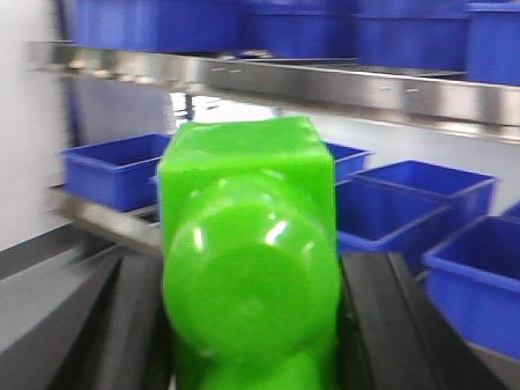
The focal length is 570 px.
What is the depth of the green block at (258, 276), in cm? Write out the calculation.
True size ≈ 3.1 cm
Edge pixels: (163, 280), (341, 273)
Apparent size = √((341 - 163)² + (280 - 273)²) = 178 px
Distance = focal length × true size / apparent size = 570 × 3.1 / 178 = 9.9 cm
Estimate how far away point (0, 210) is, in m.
2.193
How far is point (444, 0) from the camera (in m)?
1.464
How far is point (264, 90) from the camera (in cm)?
138.7
